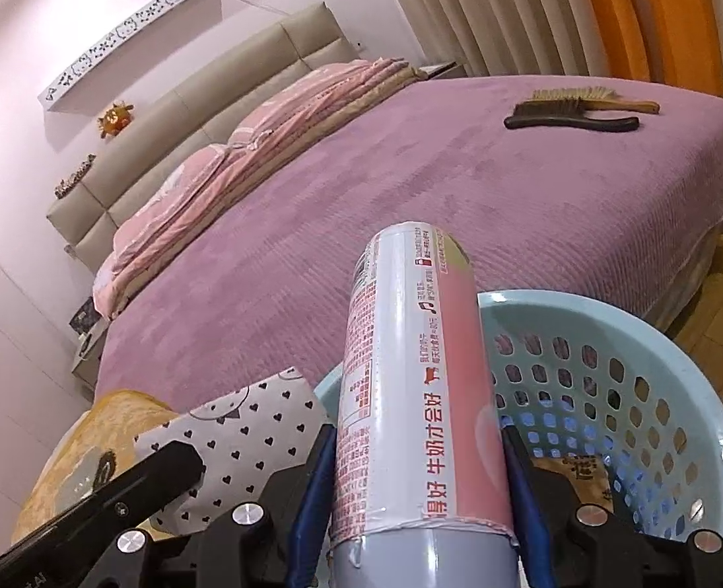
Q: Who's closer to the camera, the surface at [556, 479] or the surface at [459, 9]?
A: Of the surface at [556, 479] and the surface at [459, 9], the camera is closer to the surface at [556, 479].
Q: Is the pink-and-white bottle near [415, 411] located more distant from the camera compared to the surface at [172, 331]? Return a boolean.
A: false
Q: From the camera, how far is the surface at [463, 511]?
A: The z-distance from the camera to the surface at [463, 511] is 3.0 inches.
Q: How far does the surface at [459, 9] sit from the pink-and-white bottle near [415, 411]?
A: As the crow flies, the pink-and-white bottle near [415, 411] to the surface at [459, 9] is 90.1 inches.
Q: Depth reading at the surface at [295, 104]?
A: The distance between the lens and the surface at [295, 104] is 63.0 inches.
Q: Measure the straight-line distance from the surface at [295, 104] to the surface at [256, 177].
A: Between the surface at [295, 104] and the surface at [256, 177], the distance is 14.8 inches.
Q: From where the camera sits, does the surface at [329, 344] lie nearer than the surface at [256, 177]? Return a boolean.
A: true
